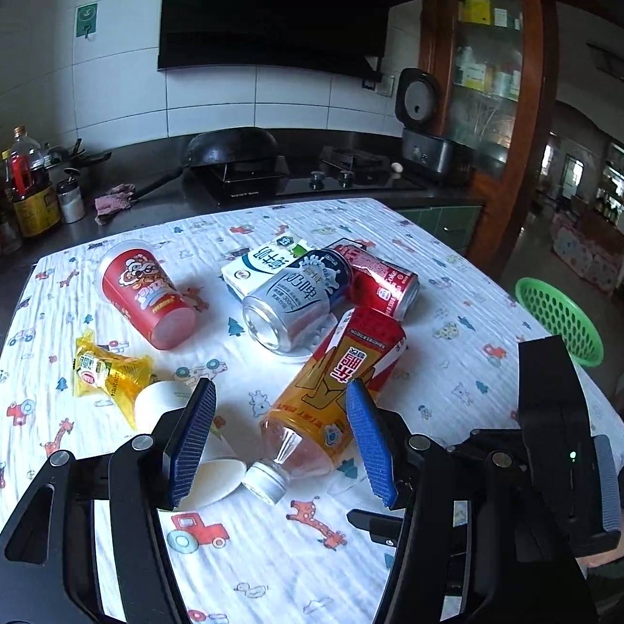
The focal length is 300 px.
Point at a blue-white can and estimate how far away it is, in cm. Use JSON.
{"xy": [298, 297], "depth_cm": 26.4}
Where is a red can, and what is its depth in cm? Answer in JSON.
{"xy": [130, 280], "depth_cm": 27.9}
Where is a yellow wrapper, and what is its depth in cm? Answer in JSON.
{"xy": [99, 369], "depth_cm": 20.9}
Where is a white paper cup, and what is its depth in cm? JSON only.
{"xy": [221, 471], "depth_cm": 16.6}
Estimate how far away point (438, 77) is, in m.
0.95
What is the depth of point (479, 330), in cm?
34.2
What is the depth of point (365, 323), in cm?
24.8
